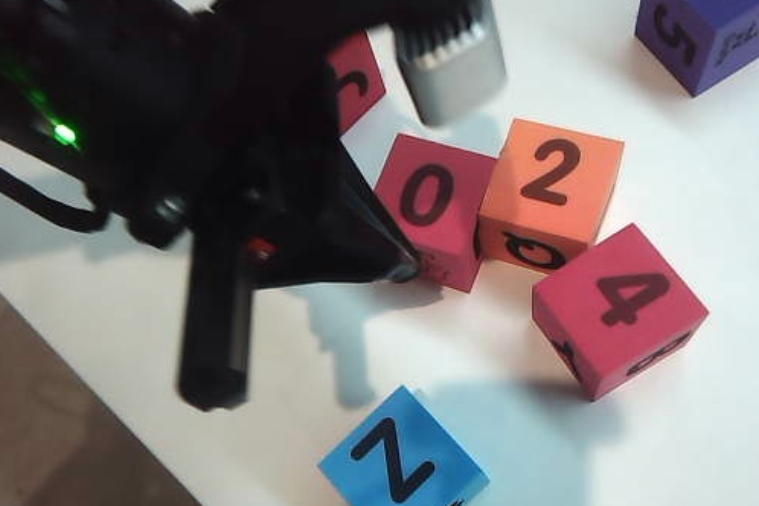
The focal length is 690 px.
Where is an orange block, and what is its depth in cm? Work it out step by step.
Location: (546, 200)
Endpoints: (529, 266), (565, 130)
Apparent span = sqrt((565 - 529)^2 + (266 - 130)^2) = 141 px
Actual span: about 6.5 cm
Depth = focal length * actual span / apparent span = 690 * 6.5 / 141 = 31.8 cm
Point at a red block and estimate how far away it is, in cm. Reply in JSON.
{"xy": [432, 185], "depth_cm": 32.1}
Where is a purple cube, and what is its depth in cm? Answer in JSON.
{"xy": [709, 19], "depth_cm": 31.3}
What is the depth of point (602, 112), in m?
0.37
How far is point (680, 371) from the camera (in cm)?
32.1
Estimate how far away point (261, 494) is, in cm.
34.4
